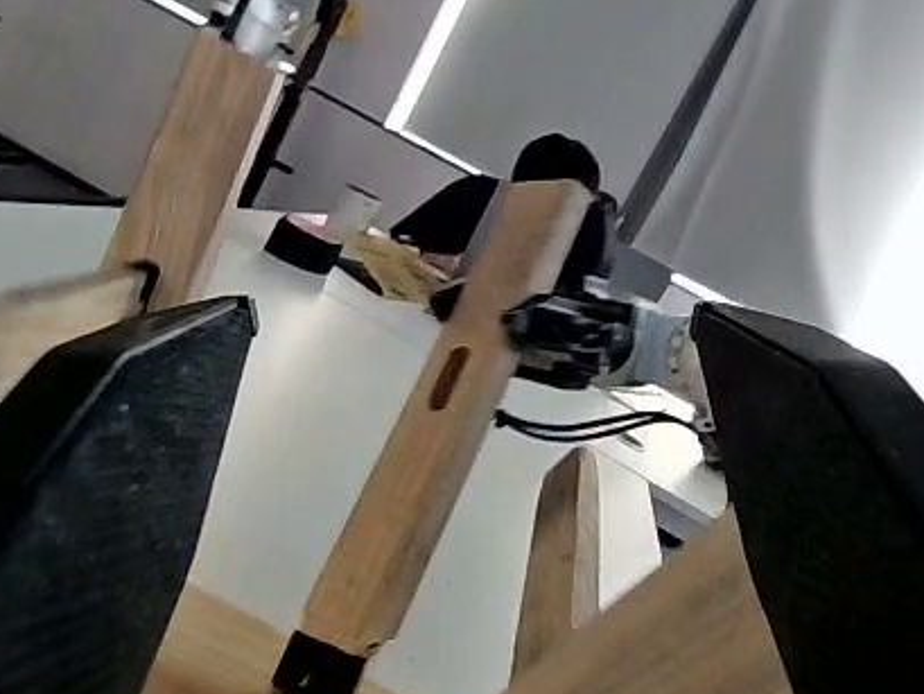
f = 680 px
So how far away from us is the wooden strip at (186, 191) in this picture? 10 in
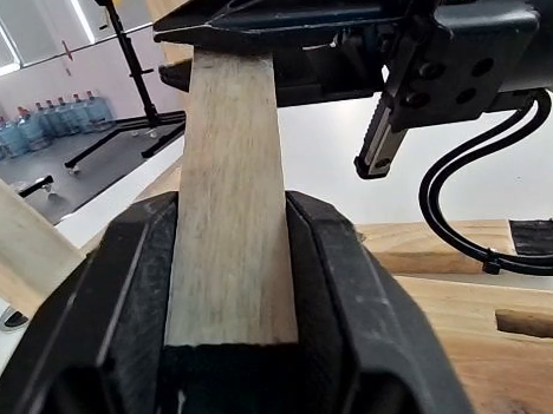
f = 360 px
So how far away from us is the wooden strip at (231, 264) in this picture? 3 in
